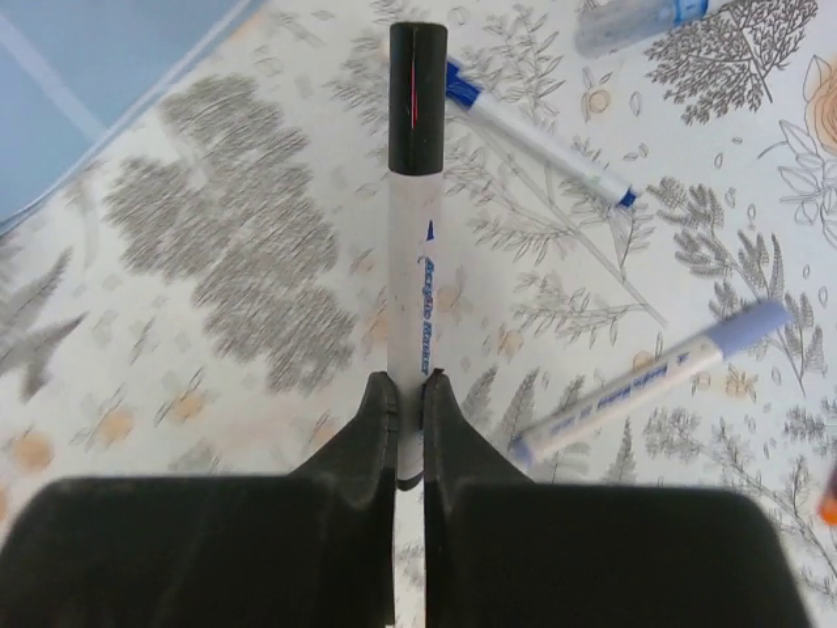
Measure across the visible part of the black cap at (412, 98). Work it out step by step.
Physical span ≈ 1.1 cm
Endpoints: (390, 98), (444, 99)
Span in the image = sqrt((444 - 390)^2 + (99 - 98)^2) = 54 px
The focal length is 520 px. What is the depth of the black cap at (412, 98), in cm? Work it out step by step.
Depth = focal length * physical span / span in the image = 520 * 1.1 / 54 = 10.6 cm
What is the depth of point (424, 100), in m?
0.106
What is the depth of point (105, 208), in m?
0.208
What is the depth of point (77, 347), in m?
0.221
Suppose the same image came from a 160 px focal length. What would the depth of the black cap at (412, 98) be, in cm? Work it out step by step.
Depth = focal length * physical span / span in the image = 160 * 1.1 / 54 = 3.3 cm
